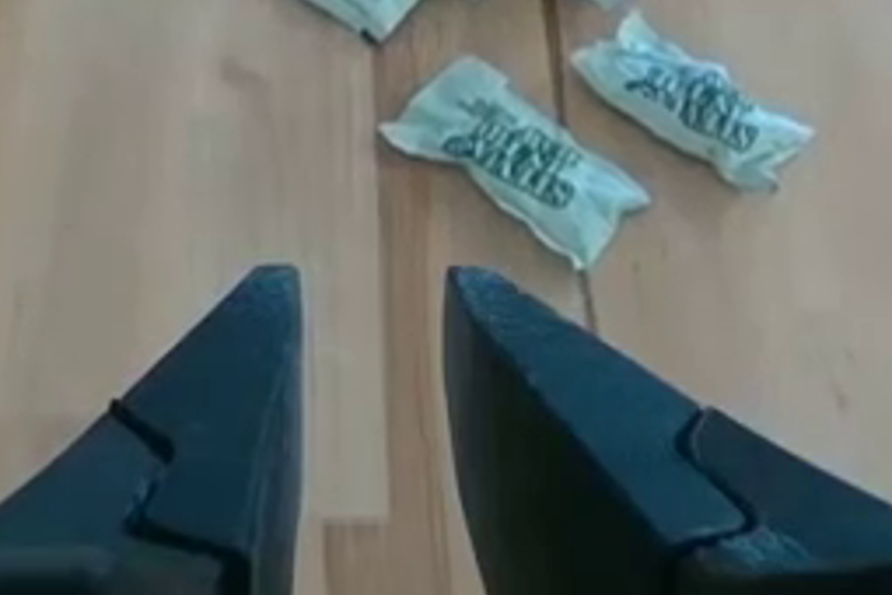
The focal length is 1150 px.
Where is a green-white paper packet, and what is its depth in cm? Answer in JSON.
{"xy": [470, 124], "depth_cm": 26.7}
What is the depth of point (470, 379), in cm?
10.0
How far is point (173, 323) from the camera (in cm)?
24.6
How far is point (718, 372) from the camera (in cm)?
23.8
